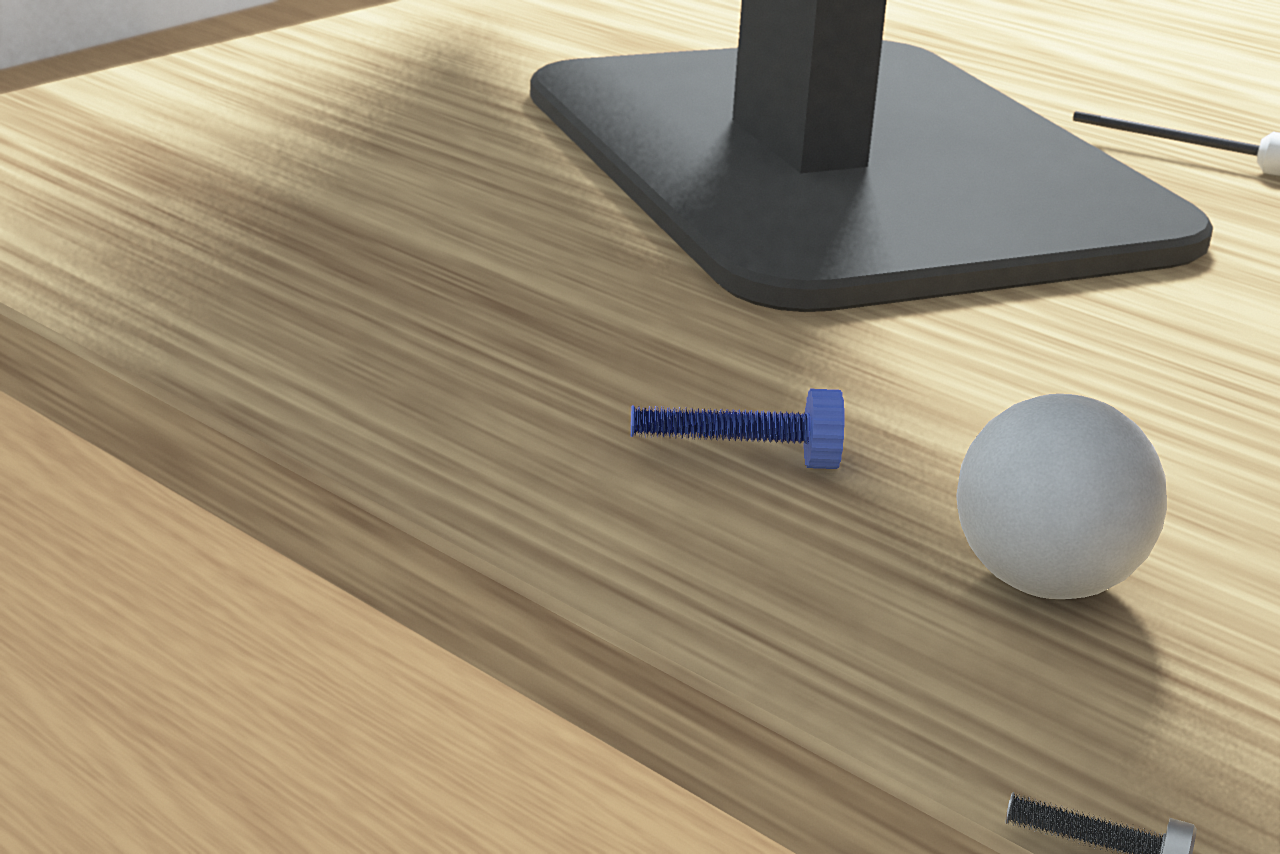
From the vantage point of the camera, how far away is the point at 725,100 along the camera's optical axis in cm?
65.2

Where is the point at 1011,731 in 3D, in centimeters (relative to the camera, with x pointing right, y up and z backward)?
(7.2, -5.9, -35.0)

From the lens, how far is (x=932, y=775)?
1.104ft

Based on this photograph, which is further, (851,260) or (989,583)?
(851,260)

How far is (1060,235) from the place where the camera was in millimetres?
552

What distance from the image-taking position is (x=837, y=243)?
0.538 metres

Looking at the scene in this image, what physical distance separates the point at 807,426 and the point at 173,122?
1.004 ft

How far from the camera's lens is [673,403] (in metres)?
0.464

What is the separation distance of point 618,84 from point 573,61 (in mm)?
31

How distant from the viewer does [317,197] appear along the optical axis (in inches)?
22.72

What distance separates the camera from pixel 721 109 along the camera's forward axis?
0.643 metres

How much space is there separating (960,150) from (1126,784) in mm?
324

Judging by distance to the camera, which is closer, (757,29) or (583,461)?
(583,461)

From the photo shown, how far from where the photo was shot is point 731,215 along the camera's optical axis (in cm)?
55.4

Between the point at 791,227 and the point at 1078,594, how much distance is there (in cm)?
19.9

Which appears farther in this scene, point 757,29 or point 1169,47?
point 1169,47

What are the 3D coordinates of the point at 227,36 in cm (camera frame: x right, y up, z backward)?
(-73.3, 69.3, -319.8)

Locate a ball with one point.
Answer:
[1062, 496]
